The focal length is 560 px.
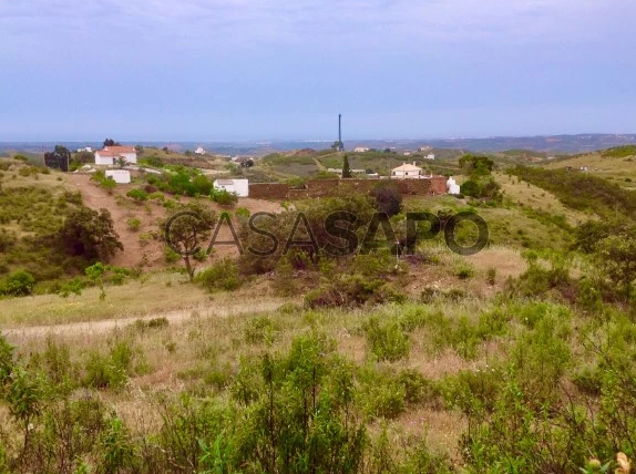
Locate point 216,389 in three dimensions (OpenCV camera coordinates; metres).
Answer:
(-1.00, 1.50, 5.52)

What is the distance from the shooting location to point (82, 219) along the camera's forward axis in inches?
1126

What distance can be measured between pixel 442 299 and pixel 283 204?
23507 millimetres

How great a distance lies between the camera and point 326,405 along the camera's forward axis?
9.33ft

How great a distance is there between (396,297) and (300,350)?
28.0 feet

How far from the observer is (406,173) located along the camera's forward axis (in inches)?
1782

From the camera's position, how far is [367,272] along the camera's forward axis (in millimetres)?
13456

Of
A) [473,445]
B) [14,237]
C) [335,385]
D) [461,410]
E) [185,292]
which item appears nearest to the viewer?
[473,445]

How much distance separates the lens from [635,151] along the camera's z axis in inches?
2210

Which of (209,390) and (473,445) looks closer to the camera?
(473,445)

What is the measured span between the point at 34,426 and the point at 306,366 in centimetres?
167

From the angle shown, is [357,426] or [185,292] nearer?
[357,426]

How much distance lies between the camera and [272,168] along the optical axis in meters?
76.0

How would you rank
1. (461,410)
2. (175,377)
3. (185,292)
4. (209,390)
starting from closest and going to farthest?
(461,410)
(209,390)
(175,377)
(185,292)

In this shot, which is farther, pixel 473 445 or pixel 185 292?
pixel 185 292

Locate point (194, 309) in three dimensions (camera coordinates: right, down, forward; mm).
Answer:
(-2772, 1630, 12567)

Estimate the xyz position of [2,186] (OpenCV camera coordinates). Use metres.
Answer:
(-19.89, -3.18, 35.48)

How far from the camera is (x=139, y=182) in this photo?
1679 inches

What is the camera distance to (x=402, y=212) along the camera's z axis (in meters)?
29.5

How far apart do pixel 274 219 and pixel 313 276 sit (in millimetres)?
3196

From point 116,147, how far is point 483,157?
131ft

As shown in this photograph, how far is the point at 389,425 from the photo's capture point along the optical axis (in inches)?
165

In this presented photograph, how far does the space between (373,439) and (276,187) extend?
37478 mm
